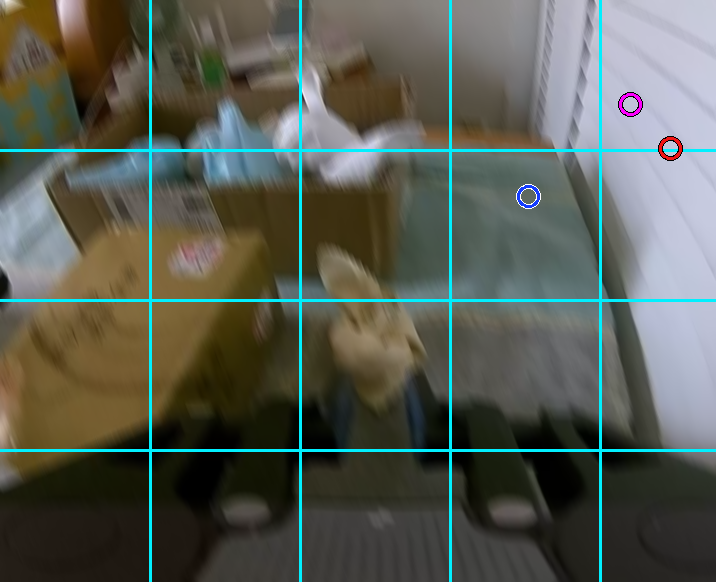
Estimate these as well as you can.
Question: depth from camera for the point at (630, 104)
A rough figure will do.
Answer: approx. 0.23 meters

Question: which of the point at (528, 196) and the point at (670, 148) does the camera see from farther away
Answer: the point at (528, 196)

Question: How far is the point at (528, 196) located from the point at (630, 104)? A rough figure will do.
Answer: approx. 0.10 meters

